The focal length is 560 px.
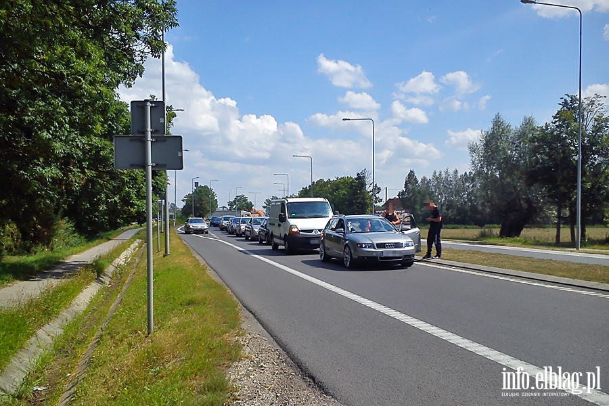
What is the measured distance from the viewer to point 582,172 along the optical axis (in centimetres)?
3706

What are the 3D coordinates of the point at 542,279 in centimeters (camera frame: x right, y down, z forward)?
(510, 165, 1200)

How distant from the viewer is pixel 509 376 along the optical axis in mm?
5305

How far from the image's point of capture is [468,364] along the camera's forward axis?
5.76 metres

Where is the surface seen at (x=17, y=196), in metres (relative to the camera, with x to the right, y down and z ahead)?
(-7.43, -0.17, 14.47)

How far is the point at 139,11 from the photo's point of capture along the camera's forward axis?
10898 mm

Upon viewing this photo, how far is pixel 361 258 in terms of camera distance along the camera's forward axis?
14984 millimetres

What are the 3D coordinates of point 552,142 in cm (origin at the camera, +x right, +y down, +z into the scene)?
(1717, -419, 3875)

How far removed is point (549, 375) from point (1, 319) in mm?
7332

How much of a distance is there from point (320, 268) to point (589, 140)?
94.1 ft

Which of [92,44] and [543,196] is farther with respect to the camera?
[543,196]

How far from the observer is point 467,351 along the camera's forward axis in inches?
246

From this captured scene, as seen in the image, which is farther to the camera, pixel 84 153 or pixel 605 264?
pixel 605 264

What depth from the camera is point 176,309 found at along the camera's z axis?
29.9 feet

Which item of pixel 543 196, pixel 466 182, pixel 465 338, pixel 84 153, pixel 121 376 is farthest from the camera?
pixel 466 182

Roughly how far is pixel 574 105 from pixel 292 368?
39.5 meters

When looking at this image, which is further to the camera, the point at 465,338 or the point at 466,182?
the point at 466,182

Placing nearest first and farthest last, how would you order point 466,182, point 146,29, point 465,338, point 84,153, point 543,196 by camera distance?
point 465,338 < point 146,29 < point 84,153 < point 543,196 < point 466,182

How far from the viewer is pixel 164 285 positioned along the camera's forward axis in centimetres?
1223

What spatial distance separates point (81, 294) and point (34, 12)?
6.30 meters

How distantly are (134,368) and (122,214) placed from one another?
46.0 feet

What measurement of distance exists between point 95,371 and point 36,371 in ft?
4.30

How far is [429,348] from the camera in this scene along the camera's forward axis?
6.48 metres
